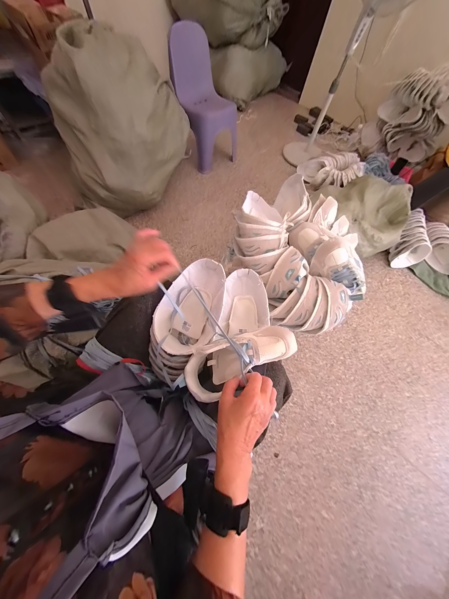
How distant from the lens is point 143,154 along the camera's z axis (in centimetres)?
85.2

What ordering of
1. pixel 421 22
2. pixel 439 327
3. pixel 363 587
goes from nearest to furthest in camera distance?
1. pixel 363 587
2. pixel 439 327
3. pixel 421 22

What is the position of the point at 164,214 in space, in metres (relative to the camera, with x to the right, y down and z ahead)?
(-0.380, -0.538, 1.212)

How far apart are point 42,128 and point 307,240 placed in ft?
5.99

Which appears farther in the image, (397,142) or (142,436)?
(397,142)

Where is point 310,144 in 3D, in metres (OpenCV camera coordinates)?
(0.621, -1.121, 1.392)

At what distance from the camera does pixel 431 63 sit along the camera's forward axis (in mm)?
1310

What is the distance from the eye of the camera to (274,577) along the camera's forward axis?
1.970 feet

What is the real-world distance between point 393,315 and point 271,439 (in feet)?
2.95

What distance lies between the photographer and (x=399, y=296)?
108.1 cm

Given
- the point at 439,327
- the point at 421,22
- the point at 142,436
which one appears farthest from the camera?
the point at 421,22

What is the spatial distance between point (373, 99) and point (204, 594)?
8.729ft

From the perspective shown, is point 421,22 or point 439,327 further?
point 421,22

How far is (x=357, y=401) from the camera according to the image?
0.83m

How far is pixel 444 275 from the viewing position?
1.15m

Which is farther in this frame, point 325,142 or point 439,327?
point 325,142

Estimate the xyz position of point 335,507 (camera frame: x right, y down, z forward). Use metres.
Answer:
(0.389, 0.730, 0.672)

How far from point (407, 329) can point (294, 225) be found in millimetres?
923

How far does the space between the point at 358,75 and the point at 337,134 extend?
355 mm

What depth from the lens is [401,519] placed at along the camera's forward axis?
0.68 m

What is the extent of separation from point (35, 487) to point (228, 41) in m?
2.19

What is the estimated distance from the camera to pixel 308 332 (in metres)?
0.54

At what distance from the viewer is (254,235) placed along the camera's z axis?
542 mm
